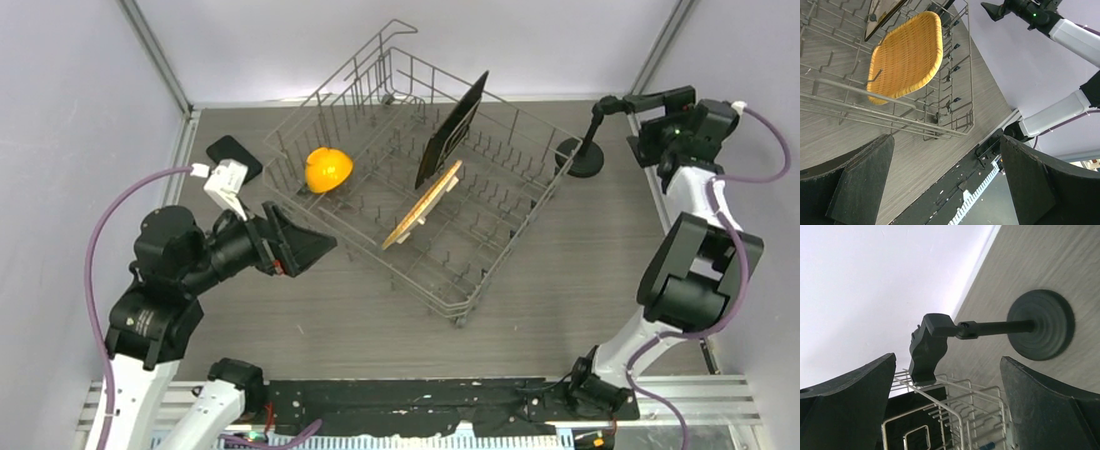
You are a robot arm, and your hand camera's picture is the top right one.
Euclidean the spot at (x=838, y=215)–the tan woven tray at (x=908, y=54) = 37.7 cm
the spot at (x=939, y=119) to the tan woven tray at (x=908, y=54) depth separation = 14.2 cm
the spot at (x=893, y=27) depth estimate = 56.4 cm
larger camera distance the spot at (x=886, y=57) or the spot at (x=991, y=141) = the spot at (x=991, y=141)
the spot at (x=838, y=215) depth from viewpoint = 7.5 cm
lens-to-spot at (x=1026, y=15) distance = 57.3 cm
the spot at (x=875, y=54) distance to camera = 45.0 cm
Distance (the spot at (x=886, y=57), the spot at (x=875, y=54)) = 3.6 cm
